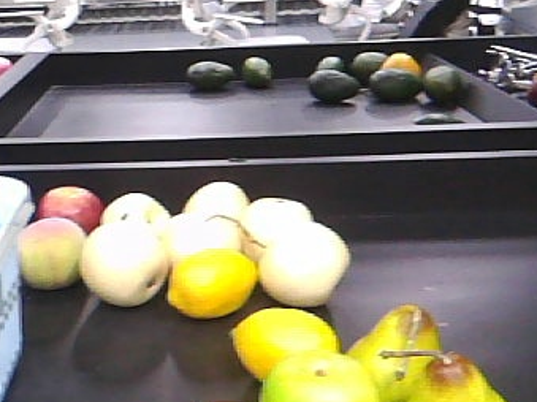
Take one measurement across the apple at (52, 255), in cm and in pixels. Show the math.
True size ~ 7.6 cm
Edges: (52, 217), (52, 288)
Apparent size = 288 - 217 = 71 px
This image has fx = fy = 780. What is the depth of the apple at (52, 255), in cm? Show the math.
Distance = focal length * true size / apparent size = 780 * 7.6 / 71 = 83.5 cm
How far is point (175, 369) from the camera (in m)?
0.67
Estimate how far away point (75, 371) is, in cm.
67.4
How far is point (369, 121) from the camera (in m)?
1.37
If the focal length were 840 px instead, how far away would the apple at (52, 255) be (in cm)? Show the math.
Distance = focal length * true size / apparent size = 840 * 7.6 / 71 = 89.9 cm
